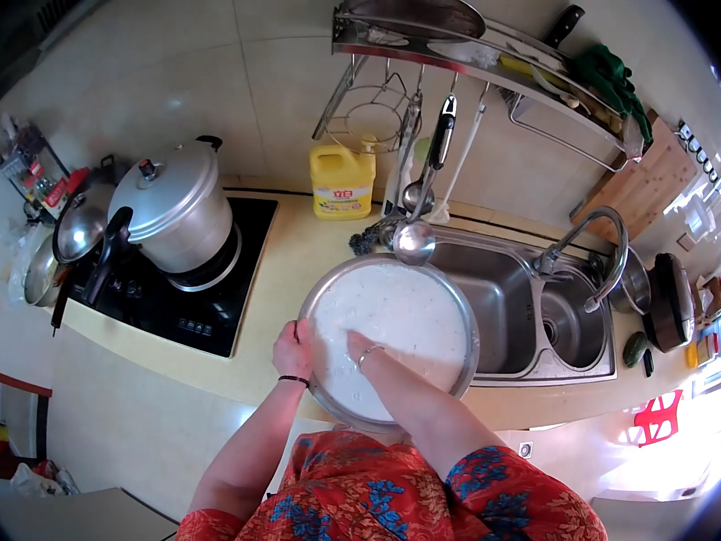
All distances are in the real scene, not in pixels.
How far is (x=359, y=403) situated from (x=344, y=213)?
17.77 inches

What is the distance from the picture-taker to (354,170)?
0.581 m

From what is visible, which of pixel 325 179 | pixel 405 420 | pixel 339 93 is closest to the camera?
pixel 405 420

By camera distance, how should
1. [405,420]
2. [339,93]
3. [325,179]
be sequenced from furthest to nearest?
[325,179] > [339,93] > [405,420]

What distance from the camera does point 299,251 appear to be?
68.5cm

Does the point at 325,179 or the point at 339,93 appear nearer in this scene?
the point at 339,93

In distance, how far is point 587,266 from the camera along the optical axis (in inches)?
29.12

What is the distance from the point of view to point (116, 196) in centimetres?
39.5

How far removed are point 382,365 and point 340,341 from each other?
0.108 meters

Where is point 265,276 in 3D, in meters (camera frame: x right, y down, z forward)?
(-0.230, 0.013, 0.647)

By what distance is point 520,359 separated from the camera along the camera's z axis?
63.6 cm

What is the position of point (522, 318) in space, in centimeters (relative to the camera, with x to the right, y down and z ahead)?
(47.4, 13.6, 70.4)

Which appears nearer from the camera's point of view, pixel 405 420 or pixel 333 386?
pixel 405 420

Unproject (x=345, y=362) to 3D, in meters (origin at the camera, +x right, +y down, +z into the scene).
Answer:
(-0.026, 0.163, 0.475)

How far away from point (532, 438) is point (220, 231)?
70.05 inches

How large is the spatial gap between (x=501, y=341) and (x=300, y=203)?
0.735 m

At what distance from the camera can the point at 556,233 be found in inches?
29.28

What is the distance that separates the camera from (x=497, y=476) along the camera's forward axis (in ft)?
0.596

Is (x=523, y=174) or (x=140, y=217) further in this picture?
(x=523, y=174)

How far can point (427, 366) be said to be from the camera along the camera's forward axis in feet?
1.583

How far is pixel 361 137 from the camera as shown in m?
0.520

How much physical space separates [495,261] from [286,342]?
0.662 meters

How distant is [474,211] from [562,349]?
0.583 meters
